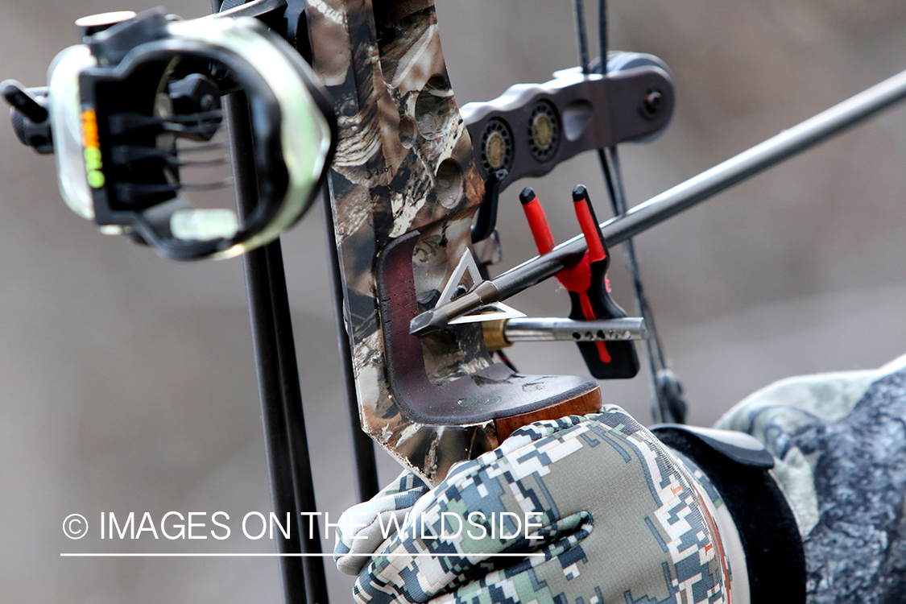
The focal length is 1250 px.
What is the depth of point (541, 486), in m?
0.421
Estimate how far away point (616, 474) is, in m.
0.427
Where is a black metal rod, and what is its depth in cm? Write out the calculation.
Position in the image: (348, 370)
Edge pixels: (324, 186), (367, 498)
Apparent size = √((367 - 324)² + (498 - 186)²) = 315 px
True size ≈ 12.5 cm
Depth = focal length · true size / apparent size = 1250 · 12.5 / 315 = 49.6 cm
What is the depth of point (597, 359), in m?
0.492
